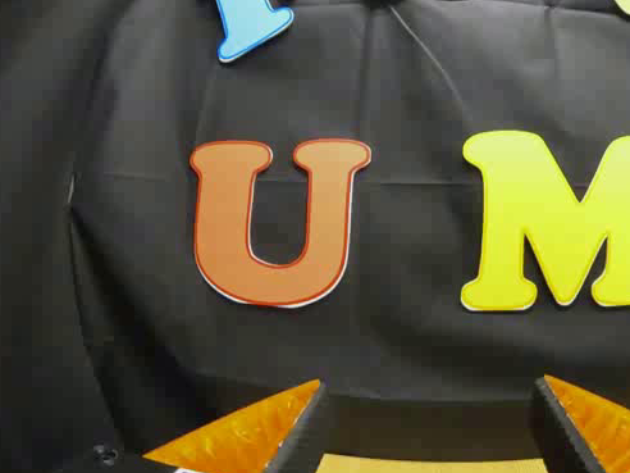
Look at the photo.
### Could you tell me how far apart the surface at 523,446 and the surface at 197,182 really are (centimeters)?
77cm.

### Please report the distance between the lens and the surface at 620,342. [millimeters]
486mm.

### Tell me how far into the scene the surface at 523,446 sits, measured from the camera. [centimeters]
54cm.

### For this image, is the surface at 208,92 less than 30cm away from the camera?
No.

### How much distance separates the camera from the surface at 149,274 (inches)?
28in.

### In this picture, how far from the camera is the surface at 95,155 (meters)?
0.75m.

